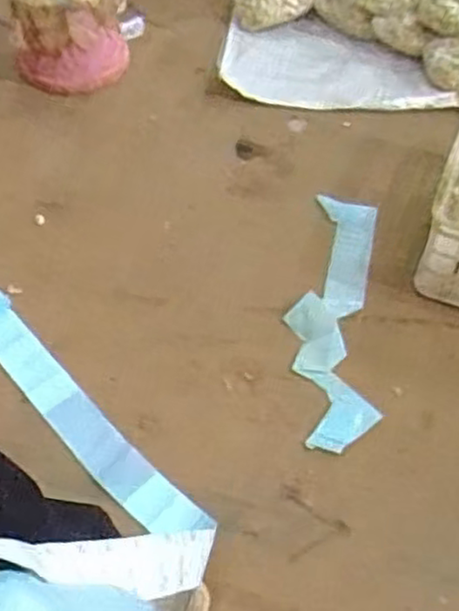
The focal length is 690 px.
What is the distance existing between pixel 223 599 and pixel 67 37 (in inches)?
44.76

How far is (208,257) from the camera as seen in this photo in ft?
4.16

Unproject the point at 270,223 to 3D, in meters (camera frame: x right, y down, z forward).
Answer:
(0.080, -0.155, 1.334)

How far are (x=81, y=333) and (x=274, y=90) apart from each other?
722 mm

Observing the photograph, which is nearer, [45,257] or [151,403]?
[151,403]

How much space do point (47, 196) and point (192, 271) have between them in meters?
0.35

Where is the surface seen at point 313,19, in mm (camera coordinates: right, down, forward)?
(206, -681, 1717)

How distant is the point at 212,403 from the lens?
107.2 cm

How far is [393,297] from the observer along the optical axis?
120.0cm

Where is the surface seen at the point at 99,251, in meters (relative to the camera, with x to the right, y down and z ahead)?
(-0.237, -0.097, 1.301)

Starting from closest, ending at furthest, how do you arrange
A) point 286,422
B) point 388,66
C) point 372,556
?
point 372,556 < point 286,422 < point 388,66

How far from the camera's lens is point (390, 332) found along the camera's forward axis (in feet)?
3.80

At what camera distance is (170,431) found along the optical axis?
104.4cm

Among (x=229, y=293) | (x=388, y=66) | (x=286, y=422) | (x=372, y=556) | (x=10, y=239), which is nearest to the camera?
(x=372, y=556)

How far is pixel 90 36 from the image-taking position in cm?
146.6

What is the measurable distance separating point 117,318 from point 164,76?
2.275 ft

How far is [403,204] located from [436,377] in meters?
0.41

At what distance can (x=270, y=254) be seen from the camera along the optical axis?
1.27 metres

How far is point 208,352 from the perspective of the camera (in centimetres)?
114.0

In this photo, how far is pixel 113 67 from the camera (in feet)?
4.99

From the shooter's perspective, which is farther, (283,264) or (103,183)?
(103,183)

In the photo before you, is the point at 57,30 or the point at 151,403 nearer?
the point at 151,403

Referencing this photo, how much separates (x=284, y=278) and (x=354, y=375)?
0.773 ft
